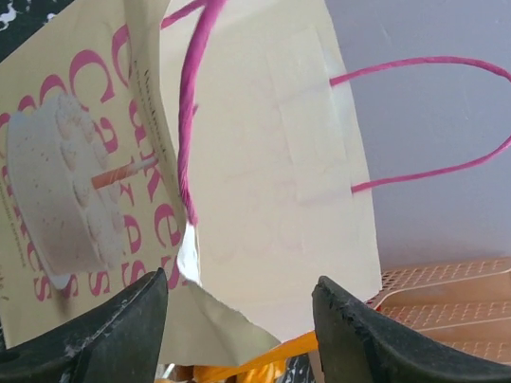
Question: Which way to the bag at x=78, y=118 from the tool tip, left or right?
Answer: left

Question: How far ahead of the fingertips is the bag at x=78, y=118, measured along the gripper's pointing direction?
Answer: 4.5 in

